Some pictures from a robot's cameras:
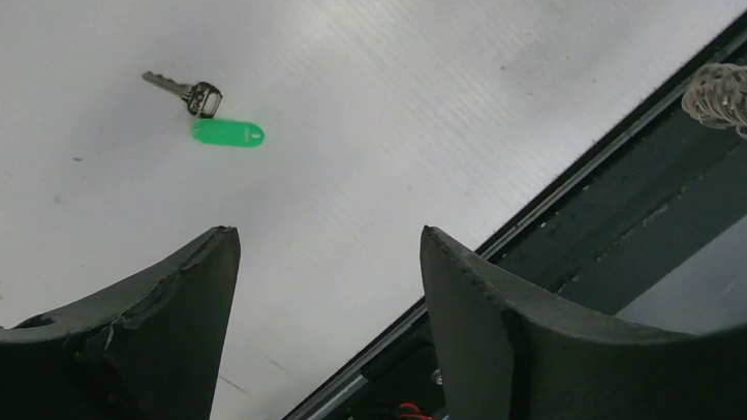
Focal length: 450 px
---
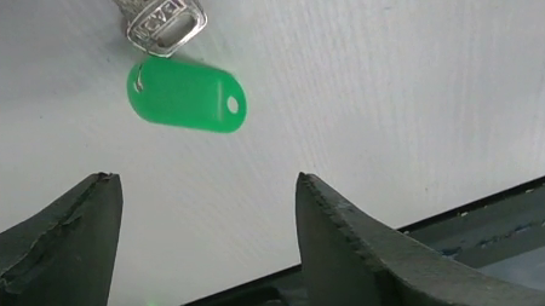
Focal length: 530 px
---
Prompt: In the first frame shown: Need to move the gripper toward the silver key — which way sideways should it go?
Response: left

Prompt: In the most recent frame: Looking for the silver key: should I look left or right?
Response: left

